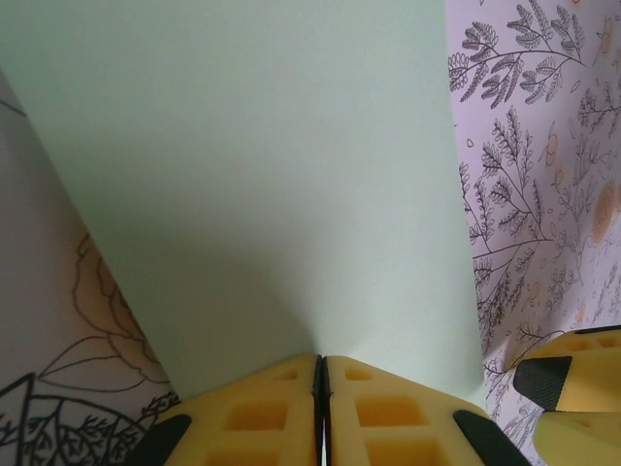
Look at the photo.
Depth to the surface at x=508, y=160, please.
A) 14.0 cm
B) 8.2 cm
A)
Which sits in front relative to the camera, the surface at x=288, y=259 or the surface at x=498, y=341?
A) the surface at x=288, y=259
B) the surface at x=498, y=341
A)
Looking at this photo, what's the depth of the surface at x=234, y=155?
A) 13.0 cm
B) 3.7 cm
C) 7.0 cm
C)
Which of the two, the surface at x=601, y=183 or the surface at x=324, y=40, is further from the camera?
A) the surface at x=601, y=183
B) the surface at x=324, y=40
A)
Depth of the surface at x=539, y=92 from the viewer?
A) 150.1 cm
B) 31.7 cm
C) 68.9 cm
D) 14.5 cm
D)
